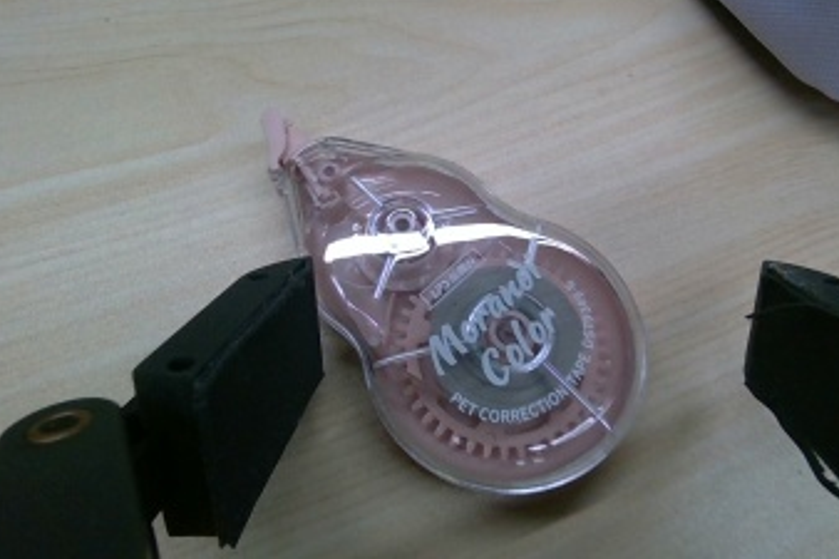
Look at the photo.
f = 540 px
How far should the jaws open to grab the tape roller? Around 4.8 cm
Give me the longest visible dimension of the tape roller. Around 7.6 cm
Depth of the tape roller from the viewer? Around 9.9 cm
